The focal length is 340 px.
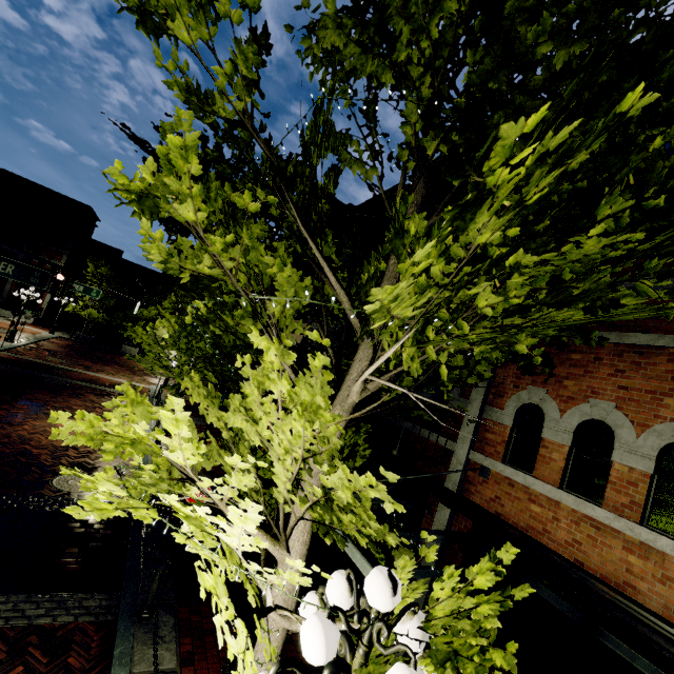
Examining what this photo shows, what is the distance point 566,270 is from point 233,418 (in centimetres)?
301

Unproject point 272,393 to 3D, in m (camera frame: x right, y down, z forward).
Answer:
(-3.15, 2.74, 16.38)

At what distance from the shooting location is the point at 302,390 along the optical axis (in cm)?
258

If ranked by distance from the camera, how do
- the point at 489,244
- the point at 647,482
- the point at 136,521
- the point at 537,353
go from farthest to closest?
the point at 136,521, the point at 647,482, the point at 537,353, the point at 489,244

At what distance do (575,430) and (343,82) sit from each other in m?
5.66

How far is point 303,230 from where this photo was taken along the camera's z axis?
3242mm

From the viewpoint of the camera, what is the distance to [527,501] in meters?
5.42

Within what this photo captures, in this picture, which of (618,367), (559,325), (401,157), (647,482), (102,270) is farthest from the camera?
(102,270)

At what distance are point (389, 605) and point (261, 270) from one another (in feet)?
10.4

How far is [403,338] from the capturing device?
2.15 meters

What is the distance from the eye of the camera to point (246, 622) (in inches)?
81.7

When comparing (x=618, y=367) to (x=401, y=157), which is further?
(x=618, y=367)

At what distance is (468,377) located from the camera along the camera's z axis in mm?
4105

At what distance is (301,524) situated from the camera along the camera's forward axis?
3607mm

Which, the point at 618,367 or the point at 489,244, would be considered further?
the point at 618,367

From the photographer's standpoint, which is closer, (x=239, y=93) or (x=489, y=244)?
(x=489, y=244)

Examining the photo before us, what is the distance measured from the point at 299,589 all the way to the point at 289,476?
4.84ft

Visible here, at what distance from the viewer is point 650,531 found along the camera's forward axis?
161 inches

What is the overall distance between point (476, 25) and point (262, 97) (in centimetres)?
165

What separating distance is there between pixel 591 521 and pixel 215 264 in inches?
233

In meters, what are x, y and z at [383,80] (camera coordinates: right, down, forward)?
(0.42, -2.32, 3.05)

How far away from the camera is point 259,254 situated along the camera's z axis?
141 inches

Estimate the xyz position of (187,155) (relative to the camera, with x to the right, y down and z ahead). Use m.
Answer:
(-1.07, -1.30, 2.42)
